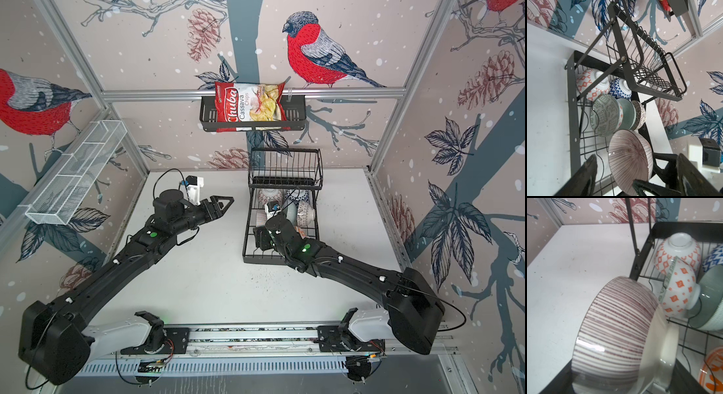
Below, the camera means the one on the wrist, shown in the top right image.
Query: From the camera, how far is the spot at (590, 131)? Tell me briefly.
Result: About 0.365 metres.
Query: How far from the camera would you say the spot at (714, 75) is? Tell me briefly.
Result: Roughly 0.575 metres.
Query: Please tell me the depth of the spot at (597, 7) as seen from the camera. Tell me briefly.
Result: 0.415 metres.
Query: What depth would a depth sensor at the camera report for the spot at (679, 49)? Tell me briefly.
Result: The spot at (679, 49) sits about 0.711 metres away.
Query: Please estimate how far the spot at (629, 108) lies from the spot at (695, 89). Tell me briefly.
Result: Around 0.502 metres.
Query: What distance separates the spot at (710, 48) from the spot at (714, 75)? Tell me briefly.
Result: Somewhere around 0.160 metres.
